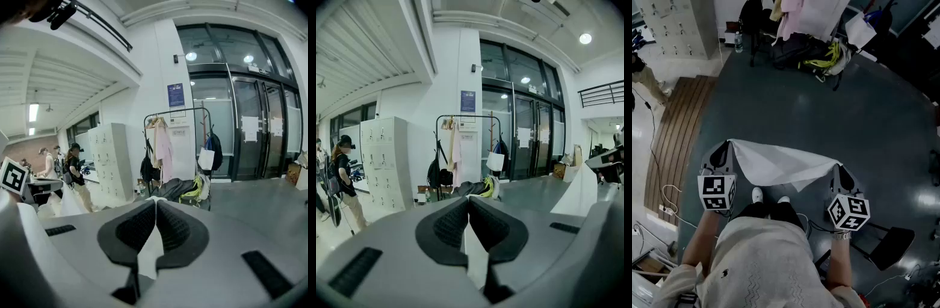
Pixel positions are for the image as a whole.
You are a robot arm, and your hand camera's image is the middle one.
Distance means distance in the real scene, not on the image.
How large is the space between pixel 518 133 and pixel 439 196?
2.446 meters

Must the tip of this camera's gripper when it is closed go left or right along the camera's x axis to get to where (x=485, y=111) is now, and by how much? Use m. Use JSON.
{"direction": "right", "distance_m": 0.387}

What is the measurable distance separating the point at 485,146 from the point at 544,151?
2184 millimetres

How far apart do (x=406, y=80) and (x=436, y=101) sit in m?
0.890

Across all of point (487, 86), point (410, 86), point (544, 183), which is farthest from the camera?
point (544, 183)

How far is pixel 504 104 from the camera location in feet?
7.428

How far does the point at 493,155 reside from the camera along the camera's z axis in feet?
4.872

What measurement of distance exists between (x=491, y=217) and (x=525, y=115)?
3.050 m

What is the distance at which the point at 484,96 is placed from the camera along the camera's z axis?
7.059 ft

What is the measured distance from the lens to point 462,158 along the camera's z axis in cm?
190.4

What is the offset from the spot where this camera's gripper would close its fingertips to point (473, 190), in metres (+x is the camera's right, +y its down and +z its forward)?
(0.050, 0.536, 1.301)

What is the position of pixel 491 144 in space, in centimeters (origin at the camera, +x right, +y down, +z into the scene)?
(42.7, -19.8, 178.9)

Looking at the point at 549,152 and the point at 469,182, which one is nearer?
the point at 469,182

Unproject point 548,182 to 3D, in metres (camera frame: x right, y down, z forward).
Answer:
(2.554, 0.936, 2.381)

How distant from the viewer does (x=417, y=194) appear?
1.796m

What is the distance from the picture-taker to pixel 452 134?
3.909 feet

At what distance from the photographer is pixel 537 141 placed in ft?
8.119

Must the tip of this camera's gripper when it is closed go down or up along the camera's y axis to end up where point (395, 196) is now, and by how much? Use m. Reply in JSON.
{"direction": "down", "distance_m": 0.785}

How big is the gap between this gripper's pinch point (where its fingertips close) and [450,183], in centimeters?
145.0

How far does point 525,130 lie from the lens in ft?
7.838

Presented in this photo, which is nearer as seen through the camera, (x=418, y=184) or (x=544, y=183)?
(x=418, y=184)

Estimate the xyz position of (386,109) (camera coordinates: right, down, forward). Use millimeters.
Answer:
(-1858, -989, 1473)

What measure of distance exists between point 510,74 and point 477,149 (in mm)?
2387

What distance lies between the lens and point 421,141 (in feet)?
5.607

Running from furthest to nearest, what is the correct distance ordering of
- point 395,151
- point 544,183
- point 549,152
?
1. point 549,152
2. point 544,183
3. point 395,151

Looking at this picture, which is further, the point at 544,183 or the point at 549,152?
the point at 549,152

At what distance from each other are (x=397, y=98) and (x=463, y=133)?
1693mm
